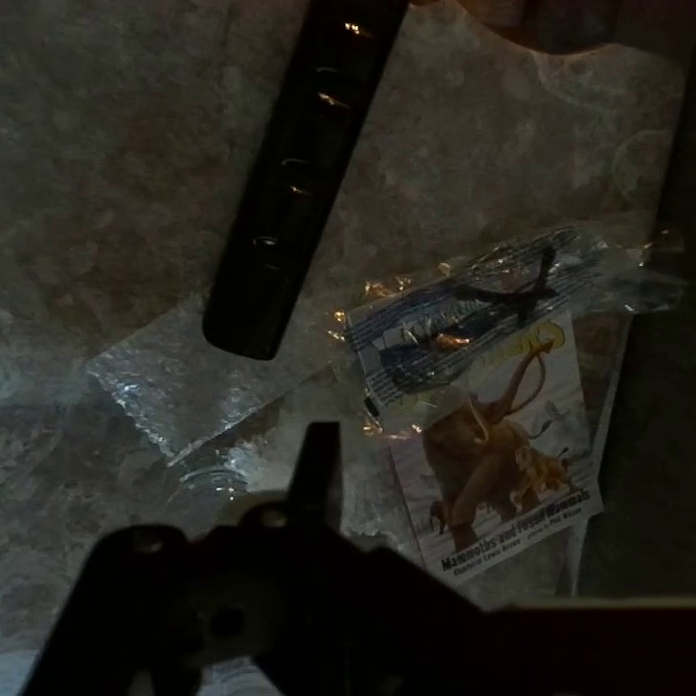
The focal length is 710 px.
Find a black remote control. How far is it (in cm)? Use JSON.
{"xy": [348, 32], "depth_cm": 36.9}
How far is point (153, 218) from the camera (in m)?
0.393
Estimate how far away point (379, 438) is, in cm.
47.5
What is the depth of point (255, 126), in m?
0.392
